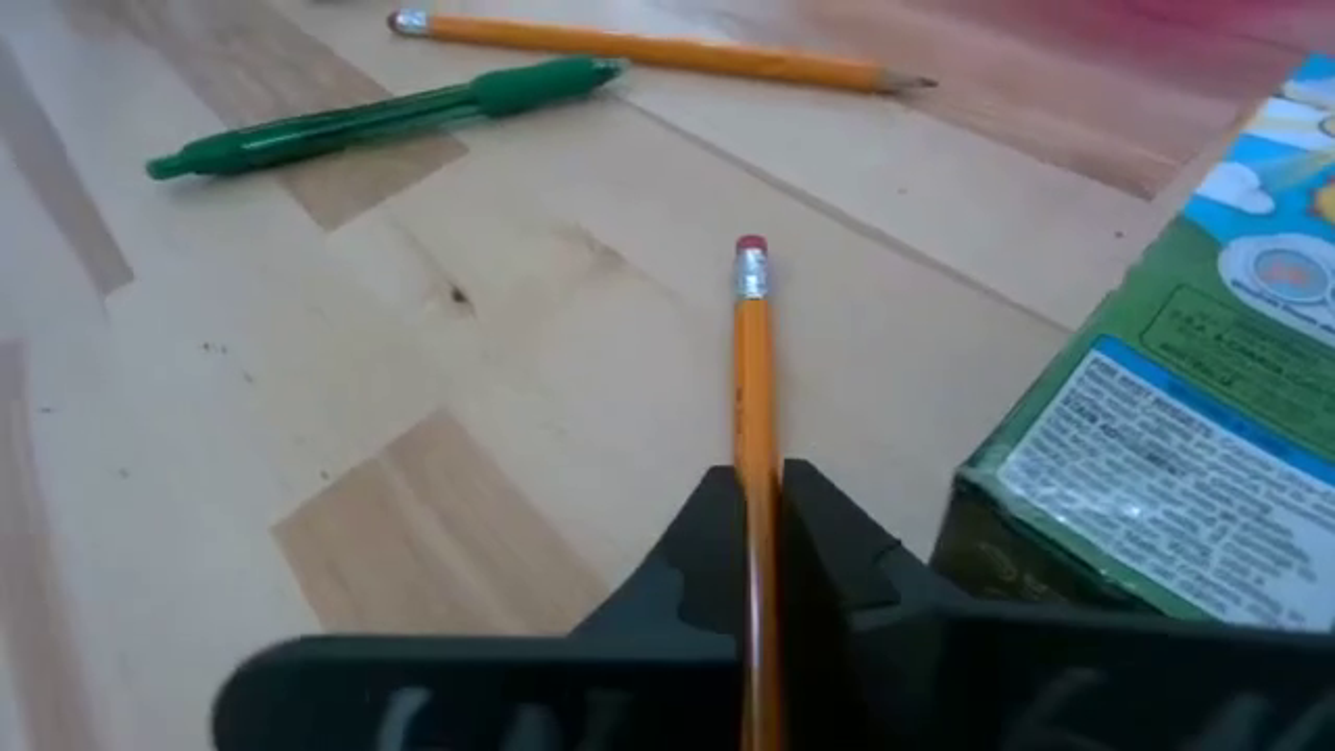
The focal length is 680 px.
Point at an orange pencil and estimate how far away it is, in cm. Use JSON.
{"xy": [720, 59], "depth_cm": 14.8}
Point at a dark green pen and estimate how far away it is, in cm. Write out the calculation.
Location: (280, 142)
Edges: (146, 169), (624, 67)
Span in the image = sqrt((624 - 146)**2 + (169 - 67)**2) = 489 px
True span ~ 10.6 cm
Depth = focal length * true span / span in the image = 680 * 10.6 / 489 = 14.7 cm
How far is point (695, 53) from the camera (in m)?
0.150
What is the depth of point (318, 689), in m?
0.036
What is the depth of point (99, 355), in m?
0.123
